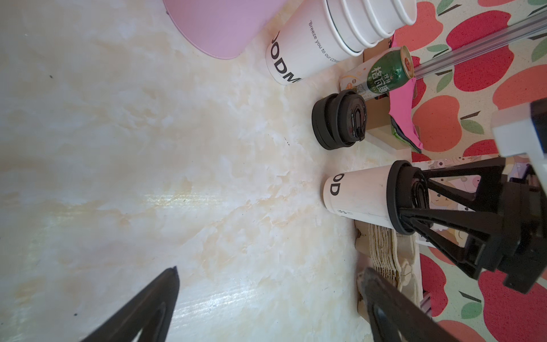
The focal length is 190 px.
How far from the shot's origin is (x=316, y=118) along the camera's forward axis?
1.066 feet

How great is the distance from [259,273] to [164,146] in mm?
177

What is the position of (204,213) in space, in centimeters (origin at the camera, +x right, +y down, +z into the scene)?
(-6.9, 4.6, 20.4)

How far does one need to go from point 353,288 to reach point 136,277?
0.363m

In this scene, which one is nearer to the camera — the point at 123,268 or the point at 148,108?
the point at 123,268

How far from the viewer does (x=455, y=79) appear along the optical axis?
2.132 feet

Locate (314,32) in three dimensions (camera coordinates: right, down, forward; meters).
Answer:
(0.049, -0.137, 0.208)

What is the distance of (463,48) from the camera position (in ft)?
2.042

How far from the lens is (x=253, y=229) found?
0.788 ft

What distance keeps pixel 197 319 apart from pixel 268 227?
11.7 centimetres

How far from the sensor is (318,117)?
0.322 meters

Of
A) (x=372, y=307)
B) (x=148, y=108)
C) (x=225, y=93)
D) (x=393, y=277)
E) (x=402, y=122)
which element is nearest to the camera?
(x=372, y=307)

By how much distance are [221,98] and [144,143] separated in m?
0.097

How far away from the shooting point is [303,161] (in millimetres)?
311

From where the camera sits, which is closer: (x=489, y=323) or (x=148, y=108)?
(x=148, y=108)

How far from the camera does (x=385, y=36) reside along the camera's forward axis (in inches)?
7.58

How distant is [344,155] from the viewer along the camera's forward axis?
391 mm

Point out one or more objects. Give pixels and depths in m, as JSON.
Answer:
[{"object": "takeout coffee", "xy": [358, 195], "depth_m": 0.265}]
